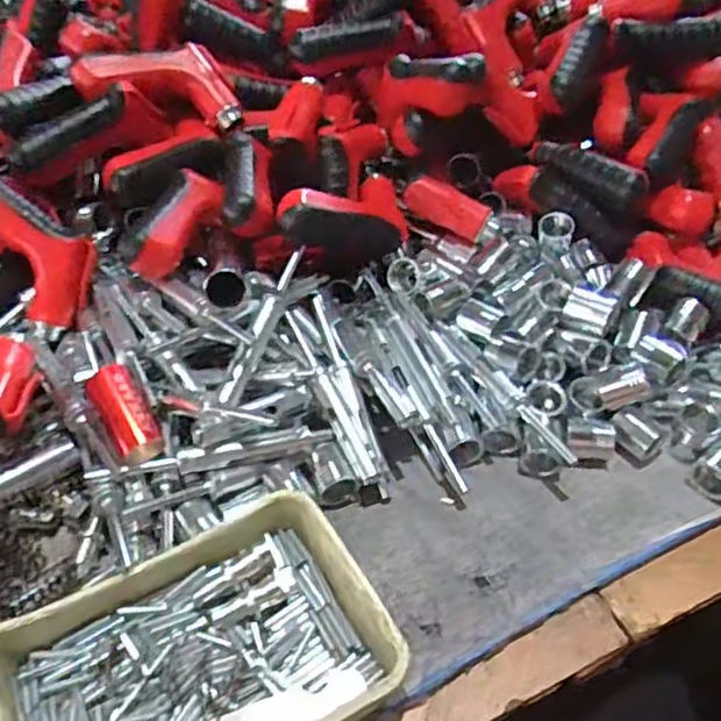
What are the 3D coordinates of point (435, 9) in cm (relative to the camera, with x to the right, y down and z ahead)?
(7.1, -33.1, 64.6)

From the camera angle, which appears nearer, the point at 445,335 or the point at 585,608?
the point at 585,608

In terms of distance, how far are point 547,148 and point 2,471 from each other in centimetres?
50.7

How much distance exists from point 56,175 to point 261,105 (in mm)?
188

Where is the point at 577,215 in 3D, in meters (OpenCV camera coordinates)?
(0.189, -0.126, 0.597)

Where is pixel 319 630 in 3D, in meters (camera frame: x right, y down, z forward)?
(-0.024, 0.158, 0.401)

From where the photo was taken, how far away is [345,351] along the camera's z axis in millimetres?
504

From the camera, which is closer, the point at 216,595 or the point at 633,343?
the point at 216,595

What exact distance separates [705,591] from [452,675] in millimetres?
176

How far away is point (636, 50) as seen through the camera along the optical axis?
64.9 cm

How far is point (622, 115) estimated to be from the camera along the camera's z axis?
614 mm

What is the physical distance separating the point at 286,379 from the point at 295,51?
1.036 ft

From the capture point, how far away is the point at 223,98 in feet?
1.941

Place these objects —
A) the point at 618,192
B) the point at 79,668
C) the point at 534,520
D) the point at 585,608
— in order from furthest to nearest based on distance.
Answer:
the point at 618,192, the point at 534,520, the point at 585,608, the point at 79,668

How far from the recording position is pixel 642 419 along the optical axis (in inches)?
19.70

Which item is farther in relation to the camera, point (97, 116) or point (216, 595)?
point (97, 116)

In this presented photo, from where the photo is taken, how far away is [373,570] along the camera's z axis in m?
0.430

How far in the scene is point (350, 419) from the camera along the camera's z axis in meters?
0.474

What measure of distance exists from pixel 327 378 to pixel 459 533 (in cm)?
14.0

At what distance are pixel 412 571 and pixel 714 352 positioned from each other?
29.4 centimetres

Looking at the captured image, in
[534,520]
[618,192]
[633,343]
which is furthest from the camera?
[618,192]

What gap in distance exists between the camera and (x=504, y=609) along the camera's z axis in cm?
41.5

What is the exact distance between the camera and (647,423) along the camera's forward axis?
0.499m
